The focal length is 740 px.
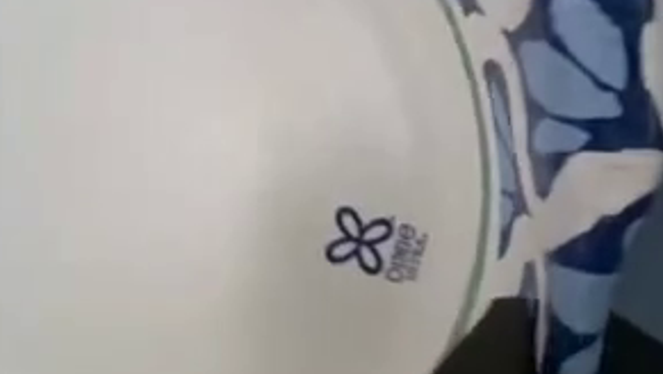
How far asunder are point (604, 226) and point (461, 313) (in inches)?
1.83

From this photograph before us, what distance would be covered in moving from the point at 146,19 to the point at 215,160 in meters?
0.025

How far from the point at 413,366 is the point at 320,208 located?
3.0 cm

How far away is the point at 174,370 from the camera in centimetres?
13.1

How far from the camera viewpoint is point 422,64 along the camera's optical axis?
116mm

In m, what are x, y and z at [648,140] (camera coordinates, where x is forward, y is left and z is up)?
(0.075, -0.034, 0.005)

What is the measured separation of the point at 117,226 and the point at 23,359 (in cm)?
3.0

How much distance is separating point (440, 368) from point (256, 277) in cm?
5.3

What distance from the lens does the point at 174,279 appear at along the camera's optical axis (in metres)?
0.130

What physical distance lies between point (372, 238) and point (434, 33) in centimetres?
3.4

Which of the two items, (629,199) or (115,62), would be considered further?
(115,62)

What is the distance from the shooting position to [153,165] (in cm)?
12.8

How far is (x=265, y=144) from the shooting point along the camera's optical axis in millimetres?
124

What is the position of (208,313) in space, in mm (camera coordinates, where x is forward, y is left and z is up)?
(129, 20, -21)

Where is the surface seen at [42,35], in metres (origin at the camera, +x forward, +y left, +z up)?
(0.131, 0.045, 0.024)

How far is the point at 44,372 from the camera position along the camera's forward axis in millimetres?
138

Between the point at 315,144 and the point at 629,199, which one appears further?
the point at 315,144

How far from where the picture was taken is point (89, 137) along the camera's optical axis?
0.130 m

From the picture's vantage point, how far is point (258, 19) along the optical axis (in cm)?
12.3

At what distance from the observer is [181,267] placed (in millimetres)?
129
